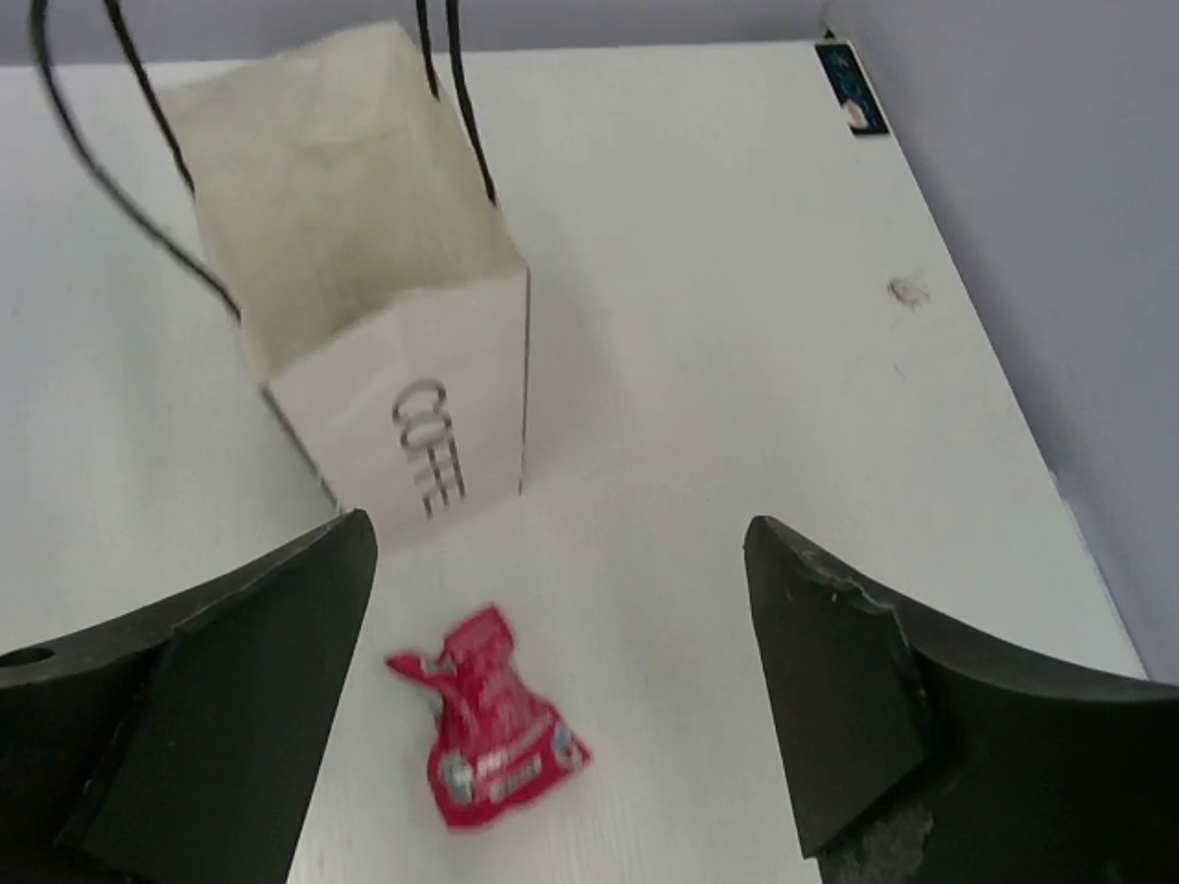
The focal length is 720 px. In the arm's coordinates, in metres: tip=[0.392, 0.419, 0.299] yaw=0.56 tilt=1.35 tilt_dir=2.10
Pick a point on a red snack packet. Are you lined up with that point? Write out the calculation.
Red snack packet: at (505, 746)
Where the gripper would land if lowered vertically: (502, 696)
Offset right in the image ≈ 0.003 m
Offset up in the image ≈ -0.023 m
Image right, in the arm's axes = (cos(yaw), sin(yaw)) = (cos(0.56), sin(0.56)) = (0.847, 0.531)
Image up, in the arm's axes = (-sin(yaw), cos(yaw)) = (-0.531, 0.847)
Move = offset right * image right + offset up * image up = 0.003 * (0.847, 0.531) + (-0.023) * (-0.531, 0.847) = (0.015, -0.018) m
New position = tip + move = (0.392, 0.419) + (0.015, -0.018) = (0.407, 0.401) m
Distance to move = sqrt(0.015^2 + (-0.018)^2) = 0.023 m
Lined up (within 0.02 m)? 0.023 >= 0.02, so no
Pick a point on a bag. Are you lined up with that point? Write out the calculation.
Bag: at (365, 258)
Where the gripper would land if lowered vertically: (502, 696)
Offset right in the image ≈ -0.091 m
Offset up in the image ≈ 0.214 m
Image right, in the arm's axes = (cos(yaw), sin(yaw)) = (cos(0.56), sin(0.56)) = (0.847, 0.531)
Image up, in the arm's axes = (-sin(yaw), cos(yaw)) = (-0.531, 0.847)
Move = offset right * image right + offset up * image up = -0.091 * (0.847, 0.531) + 0.214 * (-0.531, 0.847) = (-0.191, 0.133) m
New position = tip + move = (0.392, 0.419) + (-0.191, 0.133) = (0.201, 0.552) m
Distance to move = sqrt((-0.191)^2 + 0.133^2) = 0.233 m
Lined up (within 0.02 m)? 0.233 >= 0.02, so no
